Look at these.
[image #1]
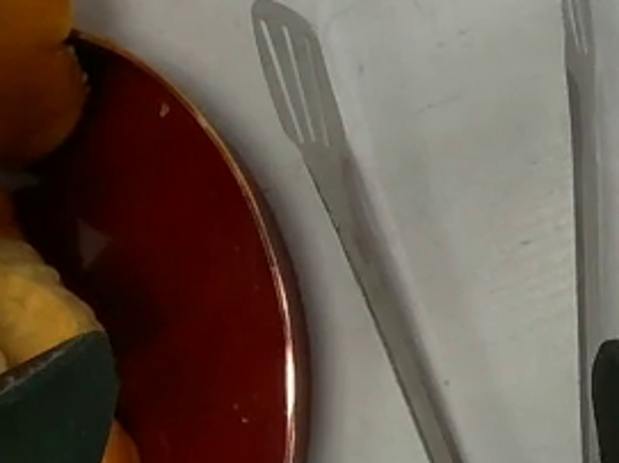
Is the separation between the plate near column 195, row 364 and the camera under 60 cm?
yes
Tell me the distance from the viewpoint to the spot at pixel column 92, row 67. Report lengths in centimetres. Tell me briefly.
Approximately 39 cm.
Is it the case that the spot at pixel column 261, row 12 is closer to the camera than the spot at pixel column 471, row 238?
no
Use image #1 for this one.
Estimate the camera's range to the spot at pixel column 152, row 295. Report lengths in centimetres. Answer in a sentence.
Its depth is about 37 cm.
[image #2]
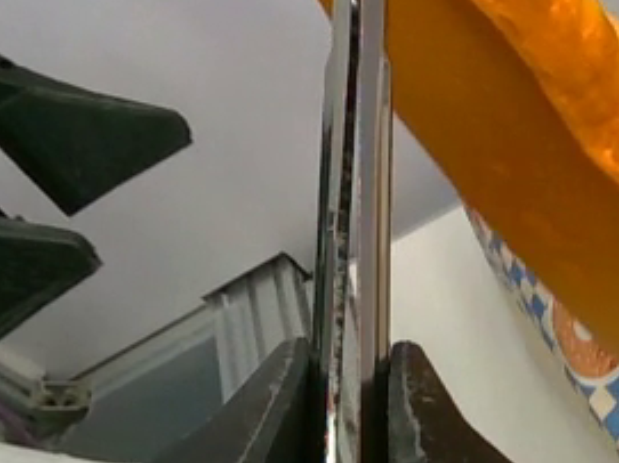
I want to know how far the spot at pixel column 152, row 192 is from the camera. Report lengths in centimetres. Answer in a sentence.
Its depth is about 78 cm.
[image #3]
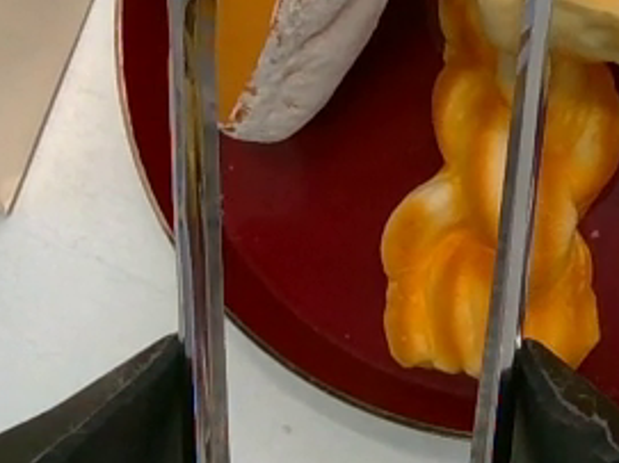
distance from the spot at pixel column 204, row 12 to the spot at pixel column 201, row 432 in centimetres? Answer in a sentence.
My estimate is 7 cm.
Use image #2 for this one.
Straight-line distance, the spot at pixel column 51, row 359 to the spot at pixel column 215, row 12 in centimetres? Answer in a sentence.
The distance is about 41 cm.
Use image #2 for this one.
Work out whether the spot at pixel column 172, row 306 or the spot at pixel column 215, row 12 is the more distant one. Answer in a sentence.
The spot at pixel column 172, row 306, it's more distant.
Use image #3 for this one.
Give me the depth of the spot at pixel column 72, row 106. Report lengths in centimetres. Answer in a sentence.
It's about 39 cm away.
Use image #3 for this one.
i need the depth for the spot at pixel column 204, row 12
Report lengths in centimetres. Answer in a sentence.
I'd estimate 14 cm.
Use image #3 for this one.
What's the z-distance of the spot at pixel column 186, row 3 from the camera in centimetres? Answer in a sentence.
The depth is 14 cm.
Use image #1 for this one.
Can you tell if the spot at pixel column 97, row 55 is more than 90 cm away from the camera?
no
